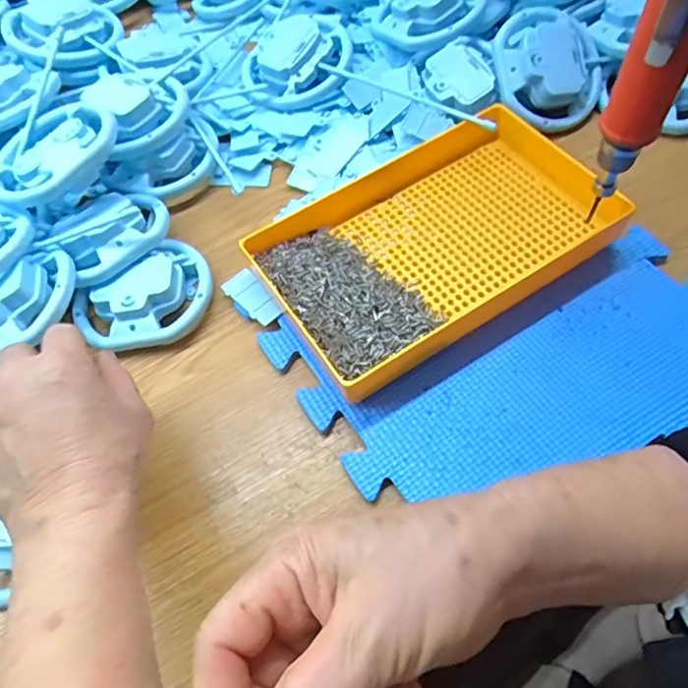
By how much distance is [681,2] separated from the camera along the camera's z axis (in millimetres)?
260

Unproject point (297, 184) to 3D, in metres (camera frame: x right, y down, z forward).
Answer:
(-0.040, -0.138, 0.499)

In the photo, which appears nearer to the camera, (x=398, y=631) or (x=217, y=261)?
(x=398, y=631)

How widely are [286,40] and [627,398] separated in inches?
16.57

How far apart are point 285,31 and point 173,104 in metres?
0.133

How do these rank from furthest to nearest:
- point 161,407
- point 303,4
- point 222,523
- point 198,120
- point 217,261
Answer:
1. point 303,4
2. point 198,120
3. point 217,261
4. point 161,407
5. point 222,523

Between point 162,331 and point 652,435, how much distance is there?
33.6 centimetres

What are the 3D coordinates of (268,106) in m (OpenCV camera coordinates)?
(-0.070, -0.220, 0.536)

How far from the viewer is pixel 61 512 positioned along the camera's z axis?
24.5 centimetres

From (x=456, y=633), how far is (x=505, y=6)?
57.5cm

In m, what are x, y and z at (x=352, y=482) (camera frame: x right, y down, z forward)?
(0.005, 0.087, 0.363)

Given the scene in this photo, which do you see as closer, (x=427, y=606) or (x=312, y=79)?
(x=427, y=606)

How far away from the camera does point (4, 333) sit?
0.386m

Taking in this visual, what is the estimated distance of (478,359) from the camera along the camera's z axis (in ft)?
1.296

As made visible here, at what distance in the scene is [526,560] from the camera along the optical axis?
20.0 centimetres

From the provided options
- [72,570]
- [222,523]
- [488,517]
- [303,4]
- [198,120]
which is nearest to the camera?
[488,517]

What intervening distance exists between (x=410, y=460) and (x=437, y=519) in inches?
6.48

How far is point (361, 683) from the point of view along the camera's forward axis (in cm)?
17.2

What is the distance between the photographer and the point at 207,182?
509 mm

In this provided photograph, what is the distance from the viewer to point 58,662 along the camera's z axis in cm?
20.4

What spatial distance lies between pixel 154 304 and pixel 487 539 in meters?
0.306

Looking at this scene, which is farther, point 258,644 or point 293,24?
point 293,24

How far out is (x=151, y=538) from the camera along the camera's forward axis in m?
0.354
